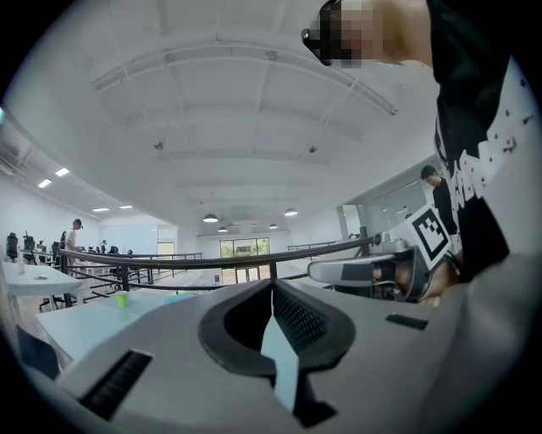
Pixel <216, 160> is how far from the camera?
About 3.67m.
Say the depth of pixel <212, 276>.
That's 7.43m.
Depth to pixel <334, 116>, please.
It's about 2.42m away.
